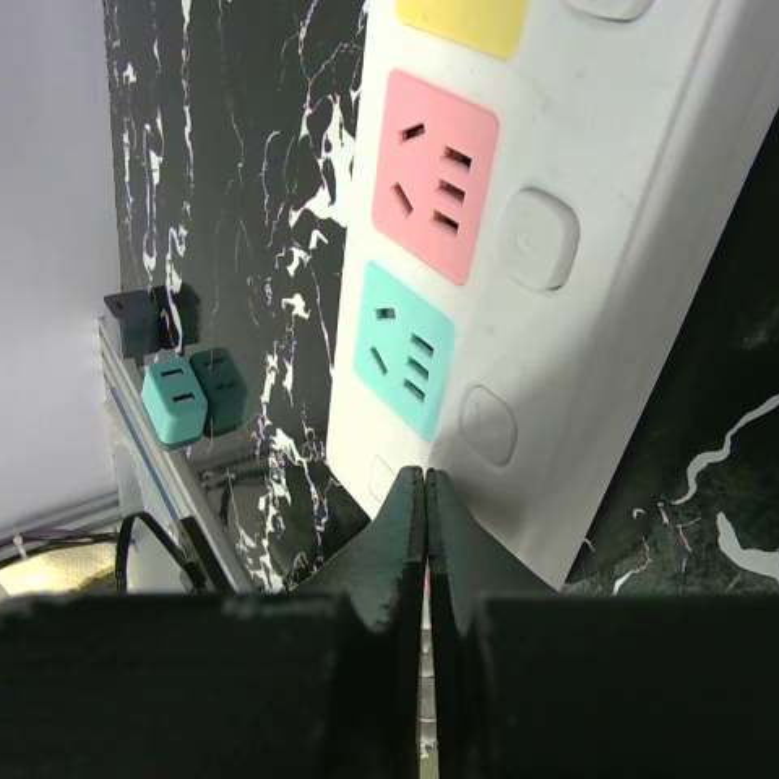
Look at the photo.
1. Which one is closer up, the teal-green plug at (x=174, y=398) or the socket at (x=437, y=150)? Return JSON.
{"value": "socket"}
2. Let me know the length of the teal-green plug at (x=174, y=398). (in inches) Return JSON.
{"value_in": 2.1}
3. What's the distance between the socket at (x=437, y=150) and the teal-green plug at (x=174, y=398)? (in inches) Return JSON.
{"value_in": 11.6}
